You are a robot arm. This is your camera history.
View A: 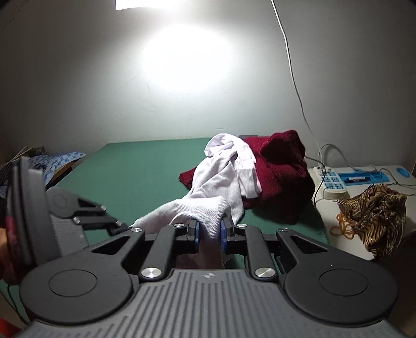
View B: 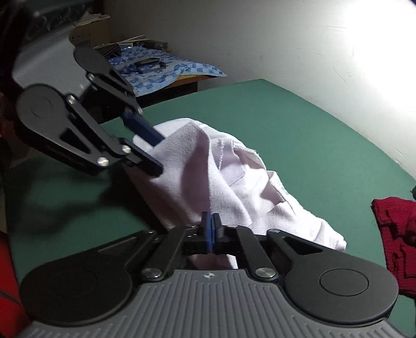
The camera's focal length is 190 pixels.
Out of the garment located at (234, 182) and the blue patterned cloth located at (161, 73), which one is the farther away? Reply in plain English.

Out of the garment located at (234, 182) and the blue patterned cloth located at (161, 73), the one further from the camera is the blue patterned cloth.

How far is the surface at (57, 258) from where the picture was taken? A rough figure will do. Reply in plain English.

The depth at the surface at (57, 258) is 15 cm.

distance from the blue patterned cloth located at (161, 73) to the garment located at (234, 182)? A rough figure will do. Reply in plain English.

The distance of the blue patterned cloth located at (161, 73) from the garment located at (234, 182) is about 57 cm.

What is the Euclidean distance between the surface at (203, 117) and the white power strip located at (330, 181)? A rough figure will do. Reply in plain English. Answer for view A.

Straight-line distance, the surface at (203, 117) to the white power strip located at (330, 181): 54 cm.

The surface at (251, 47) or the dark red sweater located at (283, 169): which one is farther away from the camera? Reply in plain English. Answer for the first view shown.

For the surface at (251, 47) versus the dark red sweater located at (283, 169), the deeper object is the surface at (251, 47).

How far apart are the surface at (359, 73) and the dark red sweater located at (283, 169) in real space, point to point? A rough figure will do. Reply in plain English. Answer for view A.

The 3D distance between the surface at (359, 73) and the dark red sweater located at (283, 169) comes to 67 cm.

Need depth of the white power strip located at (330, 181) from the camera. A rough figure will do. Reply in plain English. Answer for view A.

The white power strip located at (330, 181) appears at a camera distance of 60 cm.

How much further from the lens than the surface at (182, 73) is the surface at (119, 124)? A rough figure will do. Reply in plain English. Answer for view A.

Relative to the camera, the surface at (119, 124) is deeper than the surface at (182, 73) by 12 cm.

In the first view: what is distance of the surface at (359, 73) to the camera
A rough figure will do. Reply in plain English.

Seen from the camera, the surface at (359, 73) lies at a depth of 56 cm.

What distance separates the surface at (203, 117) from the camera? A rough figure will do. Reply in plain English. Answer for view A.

The range from the camera to the surface at (203, 117) is 75 cm.

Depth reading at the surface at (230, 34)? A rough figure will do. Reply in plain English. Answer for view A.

From the look of it, the surface at (230, 34) is 58 cm from the camera.

